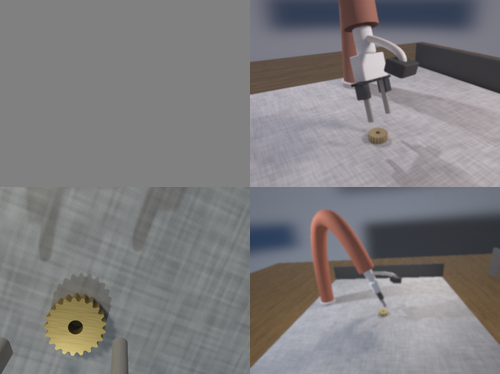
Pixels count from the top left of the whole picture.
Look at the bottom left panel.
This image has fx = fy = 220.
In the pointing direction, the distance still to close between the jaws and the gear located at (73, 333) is 1.4 inches.
